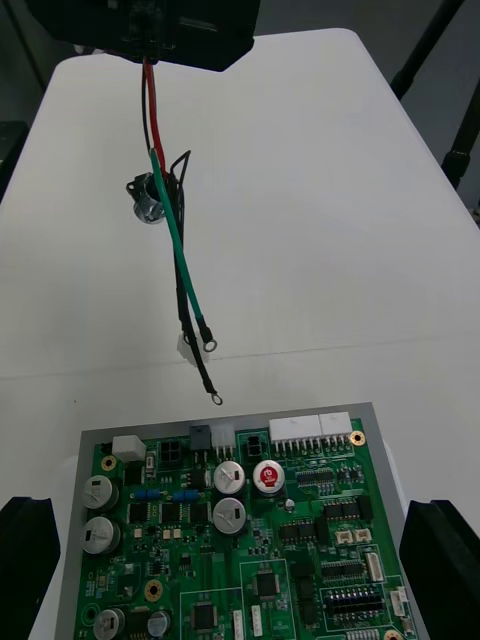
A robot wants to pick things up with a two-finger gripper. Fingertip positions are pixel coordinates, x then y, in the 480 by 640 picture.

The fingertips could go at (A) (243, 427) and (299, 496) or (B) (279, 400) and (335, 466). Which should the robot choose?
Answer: B

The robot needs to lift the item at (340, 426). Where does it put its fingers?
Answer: [[303, 403], [316, 461]]

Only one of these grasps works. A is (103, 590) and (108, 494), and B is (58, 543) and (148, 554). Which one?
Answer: B

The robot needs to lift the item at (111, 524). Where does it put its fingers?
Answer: [[70, 540], [141, 531]]

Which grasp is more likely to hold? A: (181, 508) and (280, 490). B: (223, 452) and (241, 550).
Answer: B

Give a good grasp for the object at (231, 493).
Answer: [[229, 450], [234, 553]]

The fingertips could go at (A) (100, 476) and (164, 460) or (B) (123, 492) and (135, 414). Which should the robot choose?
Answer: B

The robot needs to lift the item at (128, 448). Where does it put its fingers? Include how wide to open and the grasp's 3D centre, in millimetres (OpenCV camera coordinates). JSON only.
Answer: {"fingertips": [[100, 459], [162, 445]], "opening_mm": 40, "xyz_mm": [-65, 83, 247]}

